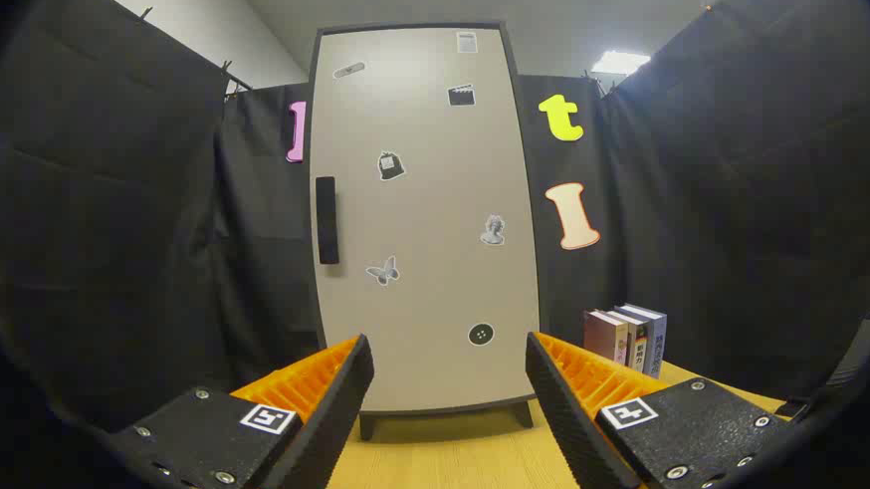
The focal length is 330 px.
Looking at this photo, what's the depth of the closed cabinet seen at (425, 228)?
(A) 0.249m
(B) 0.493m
(B) 0.493m
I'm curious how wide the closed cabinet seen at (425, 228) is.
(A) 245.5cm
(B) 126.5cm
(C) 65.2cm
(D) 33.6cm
(D) 33.6cm
